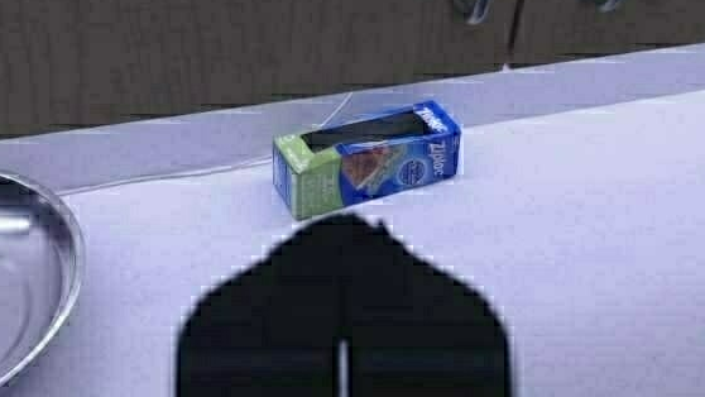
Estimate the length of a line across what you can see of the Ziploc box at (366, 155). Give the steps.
True size ≈ 7.4 cm
Endpoints: (357, 119), (378, 196)
Size in pixels = sqrt((378 - 357)^2 + (196 - 119)^2) = 80 px
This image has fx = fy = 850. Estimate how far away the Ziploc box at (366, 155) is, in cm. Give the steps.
Distance from the camera = focal length * true size / size in pixels = 850 * 7.4 / 80 = 78.6 cm
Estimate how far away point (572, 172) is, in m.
0.857
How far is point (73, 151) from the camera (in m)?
0.731
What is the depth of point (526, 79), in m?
0.863
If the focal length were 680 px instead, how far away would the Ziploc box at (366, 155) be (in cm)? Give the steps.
Distance from the camera = focal length * true size / size in pixels = 680 * 7.4 / 80 = 62.9 cm
